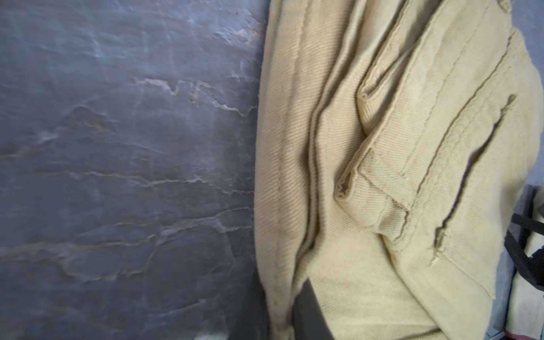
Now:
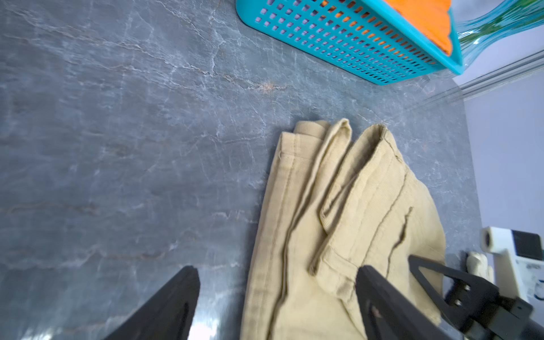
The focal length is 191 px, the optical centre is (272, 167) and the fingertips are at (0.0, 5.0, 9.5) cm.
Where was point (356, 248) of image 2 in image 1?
[417, 156]
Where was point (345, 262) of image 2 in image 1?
[398, 177]
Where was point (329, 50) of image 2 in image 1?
out of view
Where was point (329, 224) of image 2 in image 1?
[374, 112]
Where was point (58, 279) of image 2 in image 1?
out of view
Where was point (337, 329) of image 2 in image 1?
[372, 276]
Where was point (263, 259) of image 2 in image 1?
[266, 172]
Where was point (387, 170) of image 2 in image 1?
[481, 19]
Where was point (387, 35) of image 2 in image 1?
out of view
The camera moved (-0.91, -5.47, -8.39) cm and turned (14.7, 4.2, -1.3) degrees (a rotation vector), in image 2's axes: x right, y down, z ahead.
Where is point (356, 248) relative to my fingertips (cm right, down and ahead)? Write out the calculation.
Same point in image 1: (417, 156)
Lens distortion: small
Without the rotation = (417, 156) rotated by (-14.7, -4.2, 1.3) degrees = (398, 208)
Shift in x = 398 − 356 = 42 px
Pixels from centre = 398 − 272 = 126 px
Depth = (focal length × move right − pixels from centre × move ahead) ÷ shift = (191 × (-0.91) − 126 × (-8.39)) ÷ 42 = (-173.81 − (-1057.14)) ÷ 42 = 883.33 ÷ 42 = 21.0 cm
Right of the camera ≈ 9.4 cm
Down from the camera ≈ 8.4 cm
Offset = (right, down, depth) − fingertips = (9.4, 8.4, 21.0) − (0.0, 5.0, 9.5) = (9.4, 3.4, 11.5) cm
Between the fingers? no
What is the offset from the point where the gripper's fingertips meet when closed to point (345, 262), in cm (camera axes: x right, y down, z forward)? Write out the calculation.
Same point in image 1: (398, 177)
Lens distortion: small
Without the rotation = (398, 177) rotated by (-14.7, -4.2, 1.3) degrees = (383, 229)
Shift in x = 383 − 345 = 38 px
Pixels from centre = 383 − 272 = 111 px
Depth = (focal length × move right − pixels from centre × move ahead) ÷ shift = (191 × (-0.91) − 111 × (-8.39)) ÷ 38 = (-173.81 − (-931.29)) ÷ 38 = 757.48 ÷ 38 = 19.9 cm
Right of the camera ≈ 7.7 cm
Down from the camera ≈ 9.2 cm
Offset = (right, down, depth) − fingertips = (7.7, 9.2, 19.9) − (0.0, 5.0, 9.5) = (7.7, 4.2, 10.4) cm
Between the fingers? no
